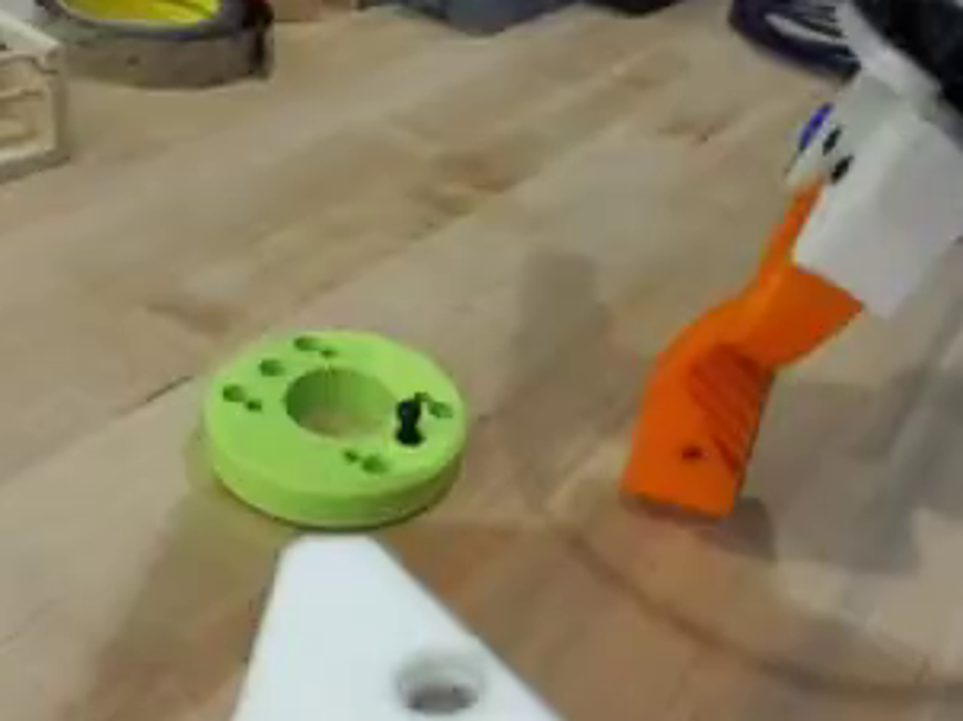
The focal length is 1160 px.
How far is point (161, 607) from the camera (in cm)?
34.1
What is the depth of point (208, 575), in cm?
35.4
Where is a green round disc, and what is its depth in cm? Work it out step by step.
Location: (320, 451)
Opposite edges: (205, 430), (463, 430)
Size in pixels = 463 − 205 = 258 px
Real size ≈ 8.4 cm
Depth = focal length × real size / size in pixels = 1160 × 8.4 / 258 = 37.8 cm
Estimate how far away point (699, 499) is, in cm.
40.2
